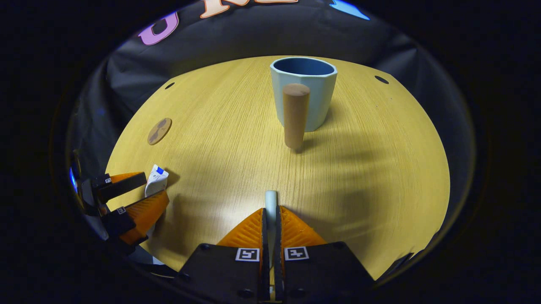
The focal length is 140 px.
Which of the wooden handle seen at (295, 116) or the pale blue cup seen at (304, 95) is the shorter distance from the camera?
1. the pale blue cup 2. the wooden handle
1. the pale blue cup
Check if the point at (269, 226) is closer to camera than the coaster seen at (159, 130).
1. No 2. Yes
2. Yes
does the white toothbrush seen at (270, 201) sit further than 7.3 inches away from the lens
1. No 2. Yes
1. No
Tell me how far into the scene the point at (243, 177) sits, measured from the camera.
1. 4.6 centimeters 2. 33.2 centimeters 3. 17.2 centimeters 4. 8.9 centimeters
3. 17.2 centimeters
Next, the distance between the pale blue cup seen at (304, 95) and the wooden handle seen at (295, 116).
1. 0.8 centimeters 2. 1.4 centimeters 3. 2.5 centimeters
3. 2.5 centimeters
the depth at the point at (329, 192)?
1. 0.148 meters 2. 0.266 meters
1. 0.148 meters
